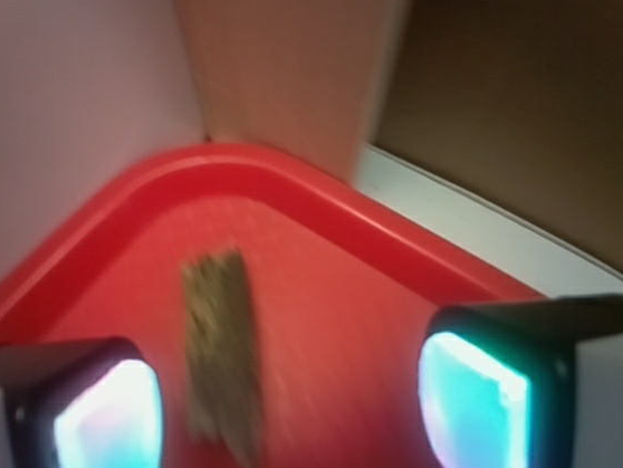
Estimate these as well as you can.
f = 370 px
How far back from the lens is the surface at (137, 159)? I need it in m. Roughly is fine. 0.15 m
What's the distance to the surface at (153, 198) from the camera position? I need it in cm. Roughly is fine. 14 cm
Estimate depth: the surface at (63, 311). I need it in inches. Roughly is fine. 5 in
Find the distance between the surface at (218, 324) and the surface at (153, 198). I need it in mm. 58 mm
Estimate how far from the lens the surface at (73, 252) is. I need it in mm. 123 mm
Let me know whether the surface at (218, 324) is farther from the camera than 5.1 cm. yes
